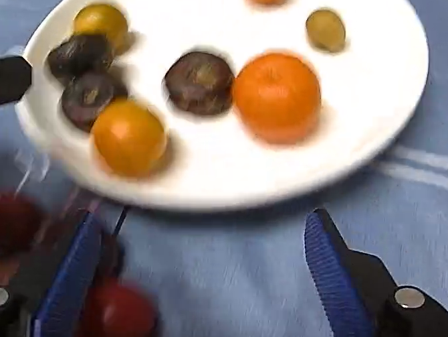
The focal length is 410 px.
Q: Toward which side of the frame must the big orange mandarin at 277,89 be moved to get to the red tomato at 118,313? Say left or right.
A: left
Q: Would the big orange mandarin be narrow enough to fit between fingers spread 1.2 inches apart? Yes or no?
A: no
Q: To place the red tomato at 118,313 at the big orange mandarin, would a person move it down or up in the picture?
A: up
